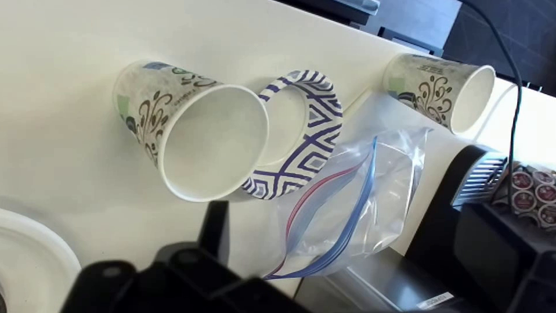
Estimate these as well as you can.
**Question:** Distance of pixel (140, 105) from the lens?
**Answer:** 11.8 inches

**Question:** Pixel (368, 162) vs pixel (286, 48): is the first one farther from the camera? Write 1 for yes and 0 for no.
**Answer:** 1

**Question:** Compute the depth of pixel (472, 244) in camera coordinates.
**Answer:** 5.9 inches

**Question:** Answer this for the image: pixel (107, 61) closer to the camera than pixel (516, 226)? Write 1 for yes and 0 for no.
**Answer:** 1

